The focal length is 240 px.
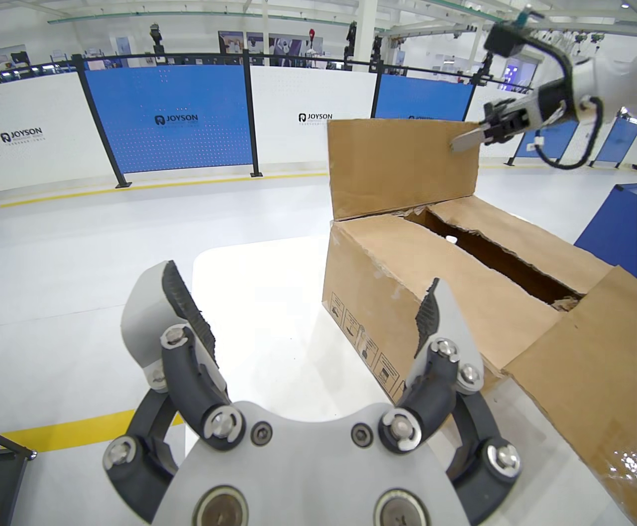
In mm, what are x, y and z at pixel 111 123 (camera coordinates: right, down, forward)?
(-1908, -1409, 2151)

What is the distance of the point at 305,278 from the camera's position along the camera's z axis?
46.8 cm

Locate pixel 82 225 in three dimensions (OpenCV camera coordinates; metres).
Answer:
(-1.846, -0.365, 1.836)

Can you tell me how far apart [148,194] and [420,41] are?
5.49 meters

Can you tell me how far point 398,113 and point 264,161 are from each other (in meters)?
1.75

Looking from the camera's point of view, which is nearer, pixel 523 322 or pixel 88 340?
pixel 523 322

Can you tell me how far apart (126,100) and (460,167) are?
2.96 metres

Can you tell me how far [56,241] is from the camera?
5.436 ft

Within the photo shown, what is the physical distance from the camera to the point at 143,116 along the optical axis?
86.58 inches

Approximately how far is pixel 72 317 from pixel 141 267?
445 millimetres

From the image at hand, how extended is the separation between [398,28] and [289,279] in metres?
6.14

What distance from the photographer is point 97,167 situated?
7.628 ft

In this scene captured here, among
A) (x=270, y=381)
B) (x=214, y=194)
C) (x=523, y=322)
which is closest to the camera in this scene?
(x=523, y=322)

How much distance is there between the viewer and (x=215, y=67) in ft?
7.07

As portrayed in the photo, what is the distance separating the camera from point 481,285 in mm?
223

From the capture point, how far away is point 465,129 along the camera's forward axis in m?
0.35

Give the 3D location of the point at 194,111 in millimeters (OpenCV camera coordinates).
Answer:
(-1155, -1594, 2312)

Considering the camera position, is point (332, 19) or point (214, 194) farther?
point (332, 19)

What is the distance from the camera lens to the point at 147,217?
1.97m

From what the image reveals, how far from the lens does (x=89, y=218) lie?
6.301 feet

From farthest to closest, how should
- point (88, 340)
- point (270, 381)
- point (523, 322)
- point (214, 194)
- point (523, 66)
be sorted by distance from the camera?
point (523, 66) > point (214, 194) > point (88, 340) > point (270, 381) > point (523, 322)

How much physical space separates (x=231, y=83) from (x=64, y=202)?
1984 mm

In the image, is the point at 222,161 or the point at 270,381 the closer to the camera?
the point at 270,381
